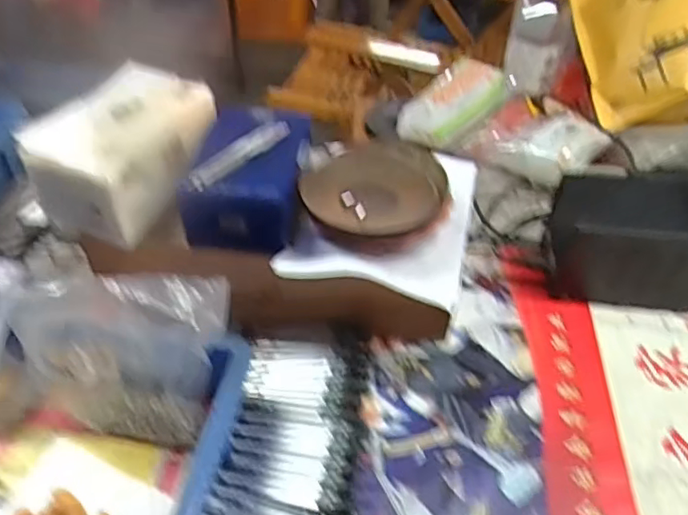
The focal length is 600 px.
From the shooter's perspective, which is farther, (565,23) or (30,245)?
(565,23)

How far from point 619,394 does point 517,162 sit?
0.996 ft

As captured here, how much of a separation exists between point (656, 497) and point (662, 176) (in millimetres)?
426

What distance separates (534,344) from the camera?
57.1cm

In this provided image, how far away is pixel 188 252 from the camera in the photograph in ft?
1.728

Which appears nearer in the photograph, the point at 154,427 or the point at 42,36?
the point at 154,427

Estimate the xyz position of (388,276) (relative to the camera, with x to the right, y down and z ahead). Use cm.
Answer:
(3.6, 1.5, 48.8)

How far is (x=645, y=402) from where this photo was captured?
53.0 centimetres

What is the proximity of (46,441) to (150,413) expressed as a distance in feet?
0.266

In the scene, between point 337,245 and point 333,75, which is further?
point 333,75

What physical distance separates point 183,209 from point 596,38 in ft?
2.027

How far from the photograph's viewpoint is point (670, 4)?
0.755 meters

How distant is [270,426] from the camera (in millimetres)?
501

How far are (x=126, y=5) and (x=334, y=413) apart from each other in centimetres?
131.5

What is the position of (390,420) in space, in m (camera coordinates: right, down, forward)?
(0.040, 0.139, 0.515)

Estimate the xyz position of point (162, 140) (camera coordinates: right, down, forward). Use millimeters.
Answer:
(-154, -100, 511)

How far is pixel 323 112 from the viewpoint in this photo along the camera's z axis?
1.481 meters

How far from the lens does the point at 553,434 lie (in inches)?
20.04

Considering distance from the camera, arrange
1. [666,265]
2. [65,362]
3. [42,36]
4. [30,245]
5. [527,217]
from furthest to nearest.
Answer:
[42,36] → [527,217] → [30,245] → [666,265] → [65,362]

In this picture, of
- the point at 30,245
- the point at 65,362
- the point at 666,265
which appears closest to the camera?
the point at 65,362

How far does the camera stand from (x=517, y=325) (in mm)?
587

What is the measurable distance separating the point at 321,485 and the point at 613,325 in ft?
1.088

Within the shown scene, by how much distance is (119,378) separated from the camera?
0.464 metres
